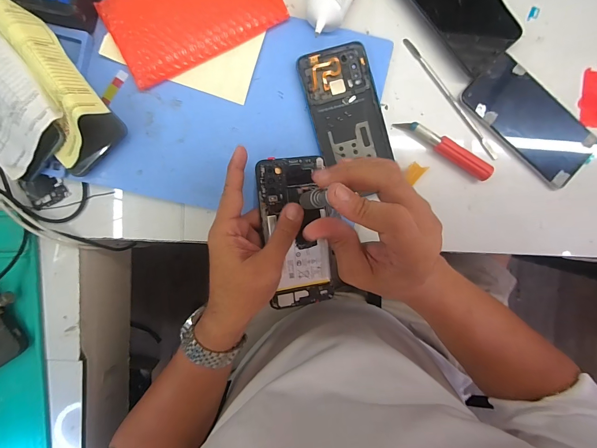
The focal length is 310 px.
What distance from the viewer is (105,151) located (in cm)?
32.1

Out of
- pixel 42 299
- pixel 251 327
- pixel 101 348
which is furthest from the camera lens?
pixel 251 327

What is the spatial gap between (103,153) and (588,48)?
555 millimetres

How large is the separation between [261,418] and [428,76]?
0.391 metres

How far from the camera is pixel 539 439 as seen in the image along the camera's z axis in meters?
0.285

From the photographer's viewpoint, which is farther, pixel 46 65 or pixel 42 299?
pixel 42 299

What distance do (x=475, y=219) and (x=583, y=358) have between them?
1.360 metres

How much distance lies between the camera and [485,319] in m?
0.301

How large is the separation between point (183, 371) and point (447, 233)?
0.326 m

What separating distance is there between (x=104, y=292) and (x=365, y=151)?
360 millimetres

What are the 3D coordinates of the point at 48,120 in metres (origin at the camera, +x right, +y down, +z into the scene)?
(-0.226, -0.094, 0.279)

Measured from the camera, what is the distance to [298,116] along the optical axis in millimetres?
338

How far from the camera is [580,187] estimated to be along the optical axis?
362 millimetres

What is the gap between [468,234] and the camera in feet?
1.186

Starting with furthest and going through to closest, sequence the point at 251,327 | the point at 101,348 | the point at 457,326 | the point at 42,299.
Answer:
the point at 251,327, the point at 101,348, the point at 42,299, the point at 457,326

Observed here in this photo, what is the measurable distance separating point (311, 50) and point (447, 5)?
5.95 inches

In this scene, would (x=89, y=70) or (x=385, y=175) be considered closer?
(x=385, y=175)

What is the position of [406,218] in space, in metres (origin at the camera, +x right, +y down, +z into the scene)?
(0.069, -0.004, 0.198)

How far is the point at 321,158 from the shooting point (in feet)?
1.054

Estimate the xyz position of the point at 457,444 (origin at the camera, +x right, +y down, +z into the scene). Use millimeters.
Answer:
(130, 181, 253)

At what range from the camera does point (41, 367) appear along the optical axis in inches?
13.48

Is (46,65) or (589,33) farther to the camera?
(589,33)

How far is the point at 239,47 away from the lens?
1.076ft
